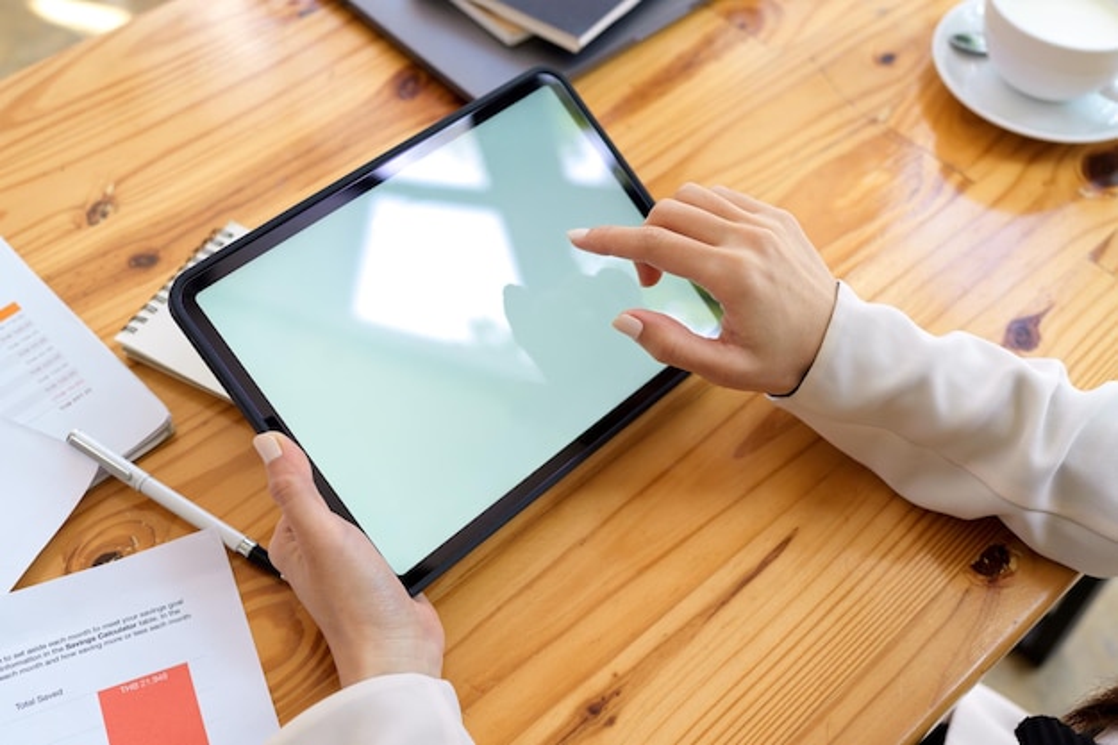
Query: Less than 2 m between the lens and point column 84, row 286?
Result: Yes.
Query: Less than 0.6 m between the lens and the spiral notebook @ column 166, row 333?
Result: No.
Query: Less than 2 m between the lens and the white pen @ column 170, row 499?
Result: Yes.
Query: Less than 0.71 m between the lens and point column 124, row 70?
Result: No.
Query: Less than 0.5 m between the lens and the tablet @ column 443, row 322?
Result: No.
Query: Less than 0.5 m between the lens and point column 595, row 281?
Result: No.
